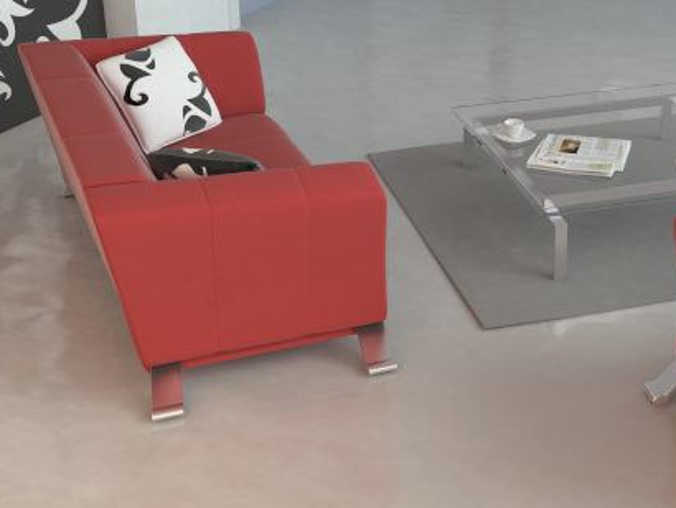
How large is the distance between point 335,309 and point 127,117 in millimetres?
1342

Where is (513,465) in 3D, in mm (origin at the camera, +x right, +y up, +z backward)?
(526, -636, -4372)

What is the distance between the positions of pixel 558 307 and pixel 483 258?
0.48 metres

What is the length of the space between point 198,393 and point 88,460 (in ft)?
1.52

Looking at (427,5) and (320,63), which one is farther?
(427,5)

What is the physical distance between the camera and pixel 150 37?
5954 mm

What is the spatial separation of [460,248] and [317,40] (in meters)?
2.76

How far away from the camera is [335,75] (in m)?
7.60

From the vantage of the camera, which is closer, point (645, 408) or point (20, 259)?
point (645, 408)

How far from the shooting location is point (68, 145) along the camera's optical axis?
485 cm

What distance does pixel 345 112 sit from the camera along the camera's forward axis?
280 inches

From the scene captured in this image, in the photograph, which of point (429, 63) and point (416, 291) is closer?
point (416, 291)

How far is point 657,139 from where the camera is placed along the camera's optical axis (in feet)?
19.3

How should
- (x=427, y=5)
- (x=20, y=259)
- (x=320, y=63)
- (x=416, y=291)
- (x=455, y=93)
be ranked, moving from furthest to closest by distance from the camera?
(x=427, y=5) → (x=320, y=63) → (x=455, y=93) → (x=20, y=259) → (x=416, y=291)

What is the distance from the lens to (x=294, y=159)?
5564 millimetres

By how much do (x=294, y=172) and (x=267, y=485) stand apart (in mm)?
998

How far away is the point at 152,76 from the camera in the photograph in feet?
18.8

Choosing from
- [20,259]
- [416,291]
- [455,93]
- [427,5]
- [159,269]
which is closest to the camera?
[159,269]

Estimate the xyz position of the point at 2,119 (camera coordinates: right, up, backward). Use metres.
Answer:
(-1.54, 0.62, -7.00)

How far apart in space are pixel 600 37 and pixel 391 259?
2.97m

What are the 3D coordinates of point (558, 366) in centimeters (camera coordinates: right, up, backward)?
(74, -38, -487)

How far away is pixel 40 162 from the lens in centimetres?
667

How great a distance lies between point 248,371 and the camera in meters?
4.95
